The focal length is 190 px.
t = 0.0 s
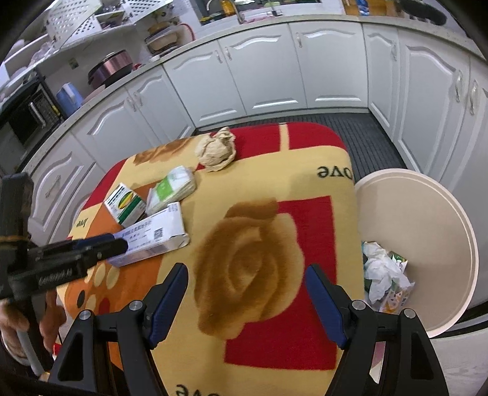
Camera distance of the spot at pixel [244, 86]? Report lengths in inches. 47.5 inches.
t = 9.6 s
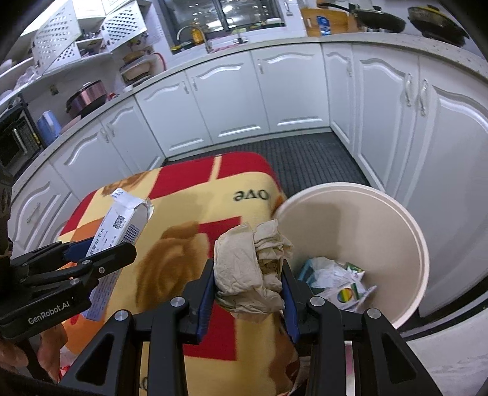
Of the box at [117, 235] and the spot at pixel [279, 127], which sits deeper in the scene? The spot at pixel [279, 127].
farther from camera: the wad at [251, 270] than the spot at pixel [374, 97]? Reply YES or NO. NO.
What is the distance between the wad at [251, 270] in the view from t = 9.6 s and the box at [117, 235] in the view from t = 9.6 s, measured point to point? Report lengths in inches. 4.8 inches.
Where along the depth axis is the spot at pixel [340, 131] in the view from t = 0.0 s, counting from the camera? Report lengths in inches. 41.8 inches.
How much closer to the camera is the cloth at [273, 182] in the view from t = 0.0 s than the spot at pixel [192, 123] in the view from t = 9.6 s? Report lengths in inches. 45.6 inches.
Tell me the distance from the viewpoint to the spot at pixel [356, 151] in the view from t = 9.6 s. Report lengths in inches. 36.4 inches.
